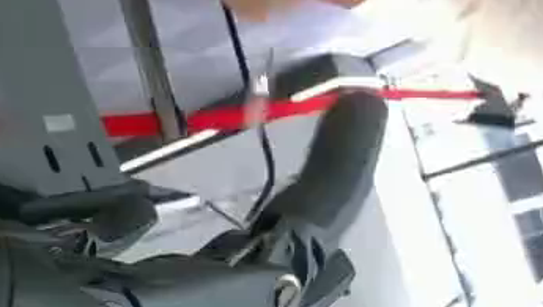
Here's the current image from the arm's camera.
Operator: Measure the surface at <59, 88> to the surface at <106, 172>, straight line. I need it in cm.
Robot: About 15.5 cm
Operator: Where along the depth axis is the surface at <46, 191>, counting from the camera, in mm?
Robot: About 1001 mm
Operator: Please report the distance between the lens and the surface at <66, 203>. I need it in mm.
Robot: About 1015 mm
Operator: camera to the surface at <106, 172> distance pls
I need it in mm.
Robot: About 1098 mm
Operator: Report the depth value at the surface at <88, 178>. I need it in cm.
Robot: About 106.9 cm
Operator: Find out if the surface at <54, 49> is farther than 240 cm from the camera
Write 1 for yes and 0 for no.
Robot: 0
